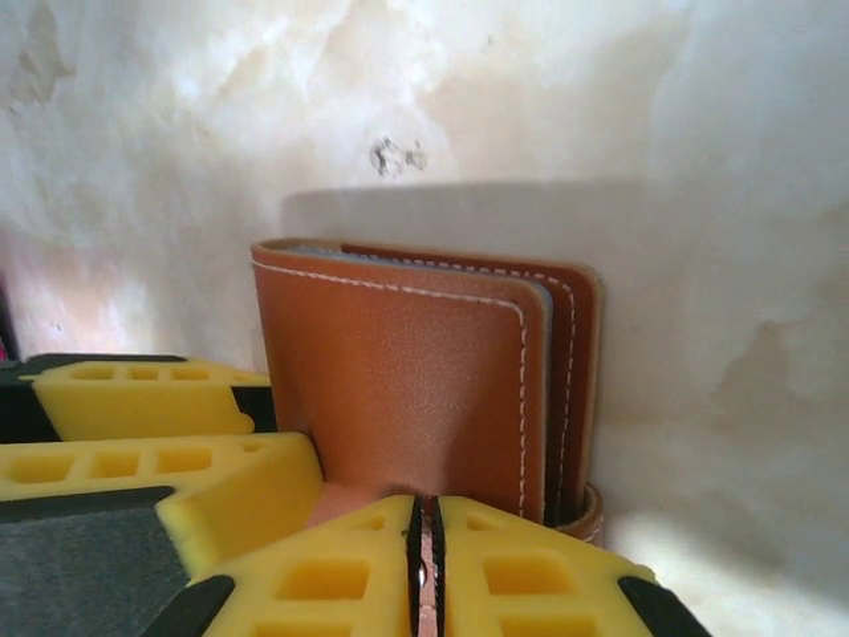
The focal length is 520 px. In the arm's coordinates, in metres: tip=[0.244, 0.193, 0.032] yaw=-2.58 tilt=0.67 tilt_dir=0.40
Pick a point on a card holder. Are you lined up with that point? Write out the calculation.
Card holder: pixel (398, 378)
Where the gripper would land if it went straight down: (497, 460)
Error right in the picture ≈ -0.010 m
Error up in the picture ≈ 0.024 m
Picture right, in the arm's axes = (cos(yaw), sin(yaw)) = (cos(-2.58), sin(-2.58)) = (-0.846, -0.533)
Picture up, in the arm's axes = (-sin(yaw), cos(yaw)) = (0.533, -0.846)
Move = error right × picture right + error up × picture up = -0.010 × (-0.846, -0.533) + 0.024 × (0.533, -0.846) = (0.021, -0.015) m
Target = tip + move = (0.244, 0.193) + (0.021, -0.015) = (0.265, 0.178) m
Length of the move = √(0.021² + (-0.015)²) = 0.026 m
Lined up (within 0.02 m)? 0.026 ≥ 0.02, so no
